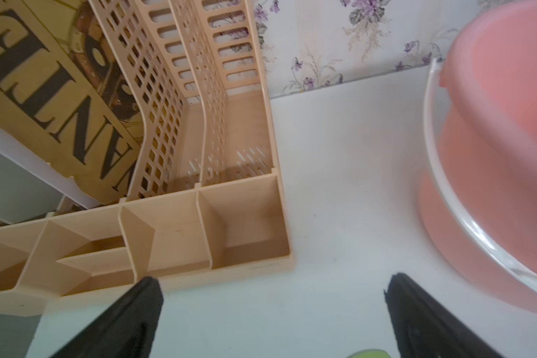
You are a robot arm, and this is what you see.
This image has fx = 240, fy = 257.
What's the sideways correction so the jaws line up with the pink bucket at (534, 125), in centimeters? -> right by 27.1 cm
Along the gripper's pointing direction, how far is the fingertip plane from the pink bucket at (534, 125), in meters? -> around 0.169 m
